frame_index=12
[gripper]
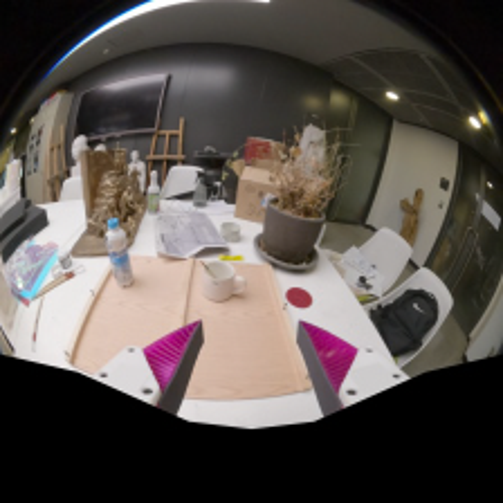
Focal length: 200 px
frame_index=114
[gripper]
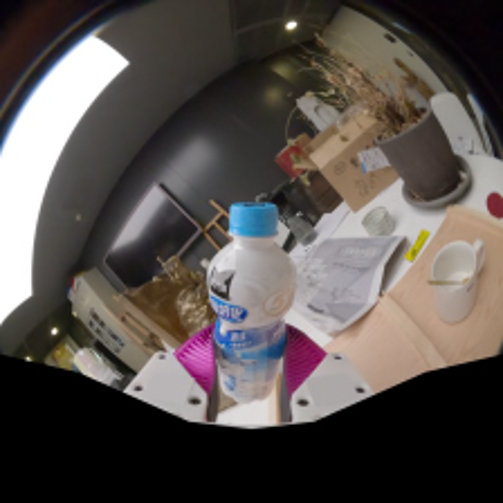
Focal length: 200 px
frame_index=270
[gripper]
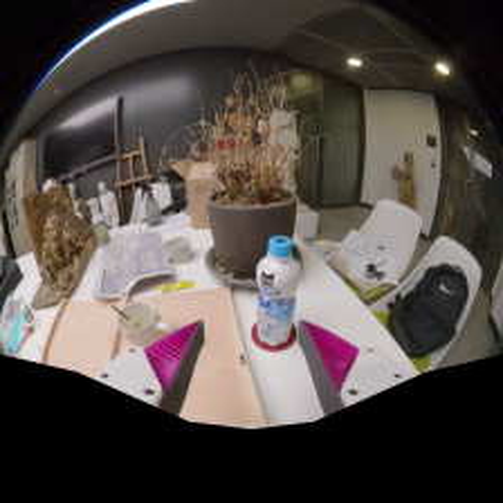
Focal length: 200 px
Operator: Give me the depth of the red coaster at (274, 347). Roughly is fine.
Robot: approx. 33 cm
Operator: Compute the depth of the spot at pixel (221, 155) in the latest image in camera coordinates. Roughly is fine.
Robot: approx. 42 cm
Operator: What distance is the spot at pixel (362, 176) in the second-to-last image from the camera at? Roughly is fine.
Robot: approx. 58 cm
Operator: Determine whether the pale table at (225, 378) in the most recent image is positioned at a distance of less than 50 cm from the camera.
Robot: yes
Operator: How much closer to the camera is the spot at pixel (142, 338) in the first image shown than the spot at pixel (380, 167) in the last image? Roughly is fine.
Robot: 250 cm
